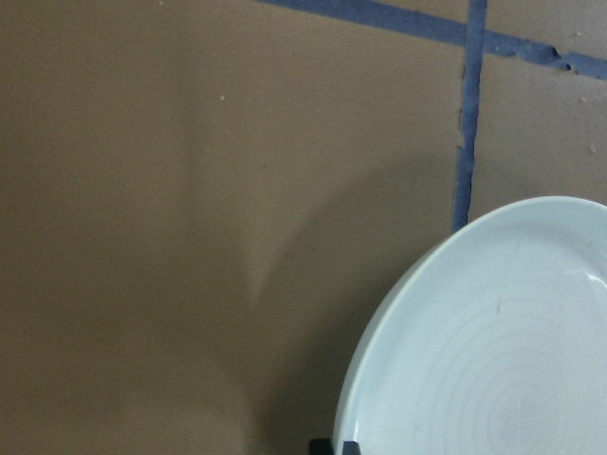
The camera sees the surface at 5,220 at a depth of 0.135 metres.
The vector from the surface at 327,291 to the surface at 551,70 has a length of 0.152 metres.
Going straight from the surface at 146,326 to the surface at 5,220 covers 0.055 metres.
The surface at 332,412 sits 0.182 metres from the camera.
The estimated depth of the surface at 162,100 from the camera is 0.149 metres.
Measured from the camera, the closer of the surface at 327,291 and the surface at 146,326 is the surface at 146,326.
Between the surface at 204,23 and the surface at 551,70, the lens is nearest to the surface at 204,23.
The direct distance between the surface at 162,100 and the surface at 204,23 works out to 0.031 metres.
